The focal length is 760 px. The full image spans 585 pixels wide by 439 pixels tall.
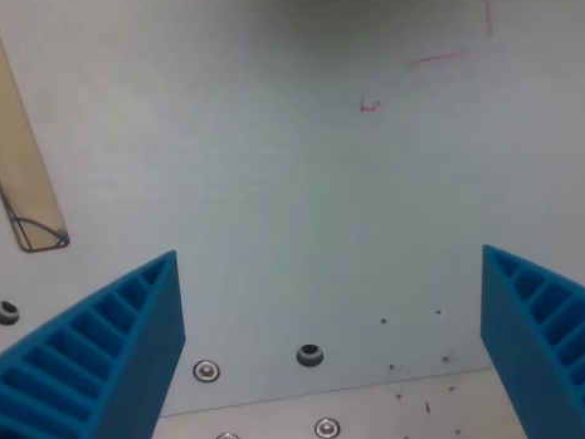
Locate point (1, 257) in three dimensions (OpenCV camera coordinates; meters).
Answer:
(-0.181, 0.024, 0.488)

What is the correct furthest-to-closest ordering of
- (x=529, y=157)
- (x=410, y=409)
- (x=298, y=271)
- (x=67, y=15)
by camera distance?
1. (x=410, y=409)
2. (x=298, y=271)
3. (x=529, y=157)
4. (x=67, y=15)

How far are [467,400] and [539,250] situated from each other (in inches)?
4.68

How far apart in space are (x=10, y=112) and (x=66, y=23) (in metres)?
0.064

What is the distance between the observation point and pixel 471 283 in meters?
0.488

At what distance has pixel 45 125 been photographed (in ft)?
1.481

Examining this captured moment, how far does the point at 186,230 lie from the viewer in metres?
0.477

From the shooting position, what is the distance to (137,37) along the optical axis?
1.406 ft

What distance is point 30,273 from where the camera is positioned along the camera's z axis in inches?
19.38

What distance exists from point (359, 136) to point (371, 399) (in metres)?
0.189

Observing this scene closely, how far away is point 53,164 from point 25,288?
0.090 meters

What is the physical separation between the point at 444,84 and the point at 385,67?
3.6 centimetres

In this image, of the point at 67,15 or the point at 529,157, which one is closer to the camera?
the point at 67,15

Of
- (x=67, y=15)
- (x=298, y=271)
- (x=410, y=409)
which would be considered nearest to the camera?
(x=67, y=15)

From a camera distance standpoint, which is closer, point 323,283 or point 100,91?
point 100,91

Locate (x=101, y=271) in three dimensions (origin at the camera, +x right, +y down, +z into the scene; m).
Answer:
(-0.121, 0.033, 0.490)

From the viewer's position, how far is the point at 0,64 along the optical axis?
1.435 ft

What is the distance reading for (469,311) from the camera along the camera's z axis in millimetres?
496

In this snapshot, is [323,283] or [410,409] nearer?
[323,283]

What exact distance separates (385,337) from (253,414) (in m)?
0.108

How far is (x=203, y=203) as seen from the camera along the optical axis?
0.469 metres

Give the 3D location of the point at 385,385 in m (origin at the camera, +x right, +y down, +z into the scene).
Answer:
(0.064, 0.114, 0.520)

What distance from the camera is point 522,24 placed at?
0.421 meters
